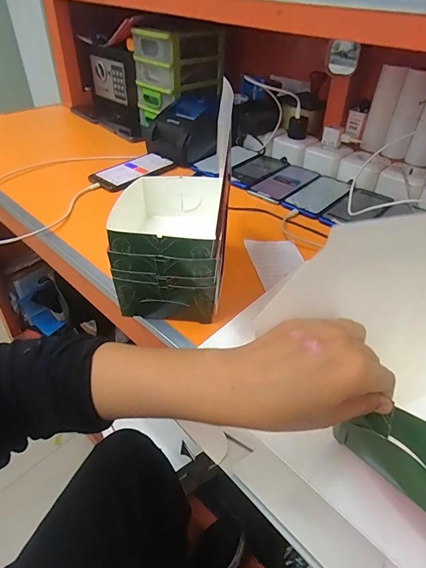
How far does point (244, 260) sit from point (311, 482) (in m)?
0.345

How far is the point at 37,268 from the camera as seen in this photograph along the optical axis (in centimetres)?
125.5

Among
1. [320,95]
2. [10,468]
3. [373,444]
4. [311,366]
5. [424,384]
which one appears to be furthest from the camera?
[10,468]

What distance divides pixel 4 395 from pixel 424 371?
35.2cm

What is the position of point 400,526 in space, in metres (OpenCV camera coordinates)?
(0.134, 0.174, 0.262)

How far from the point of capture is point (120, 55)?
96.0cm

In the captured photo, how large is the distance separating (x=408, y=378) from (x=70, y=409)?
0.294 m

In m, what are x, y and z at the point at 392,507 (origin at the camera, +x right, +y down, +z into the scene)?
(0.134, 0.166, 0.270)

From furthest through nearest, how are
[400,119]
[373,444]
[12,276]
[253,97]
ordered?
[12,276]
[253,97]
[400,119]
[373,444]

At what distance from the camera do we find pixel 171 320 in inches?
17.31

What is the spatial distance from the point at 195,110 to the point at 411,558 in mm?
830

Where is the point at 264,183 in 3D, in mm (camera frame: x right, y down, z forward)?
(102, -201, 730)

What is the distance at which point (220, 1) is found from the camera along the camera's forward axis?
1.997 ft

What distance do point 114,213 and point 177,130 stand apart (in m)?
0.347

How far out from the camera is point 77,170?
2.671 ft

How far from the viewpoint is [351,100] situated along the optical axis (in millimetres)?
773

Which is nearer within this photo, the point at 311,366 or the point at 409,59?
the point at 311,366

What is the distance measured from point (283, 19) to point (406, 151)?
386 millimetres

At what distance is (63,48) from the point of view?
105.6 cm

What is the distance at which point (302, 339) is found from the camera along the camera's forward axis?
0.236 m

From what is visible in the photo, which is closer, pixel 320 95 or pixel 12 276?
pixel 320 95

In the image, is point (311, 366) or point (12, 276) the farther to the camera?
point (12, 276)

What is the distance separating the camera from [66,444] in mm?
1200
